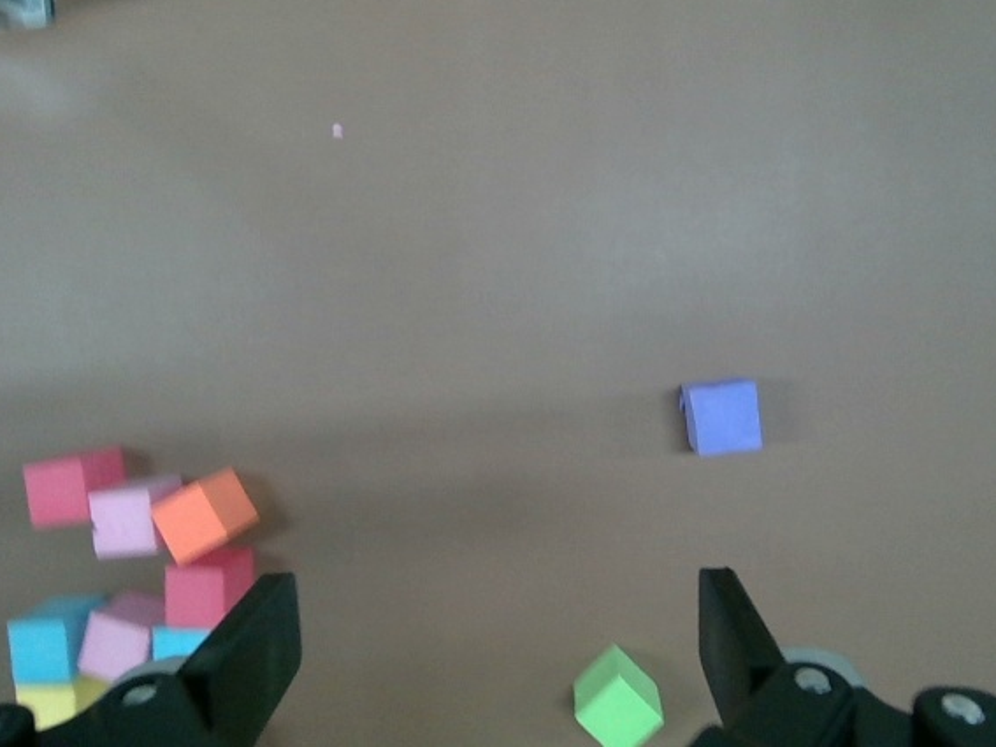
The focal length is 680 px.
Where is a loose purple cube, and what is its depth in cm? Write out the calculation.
Location: (722, 415)
Edges: (685, 421), (760, 414)
Size in pixels = √((760 − 685)² + (421 − 414)²) = 75 px
Real size ≈ 6.8 cm
Depth = focal length × real size ÷ size in pixels = 680 × 6.8 ÷ 75 = 61.7 cm
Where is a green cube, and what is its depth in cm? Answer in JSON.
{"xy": [619, 696], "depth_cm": 63.4}
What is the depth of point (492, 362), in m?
0.689
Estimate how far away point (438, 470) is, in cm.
69.7
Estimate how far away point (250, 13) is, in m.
0.692
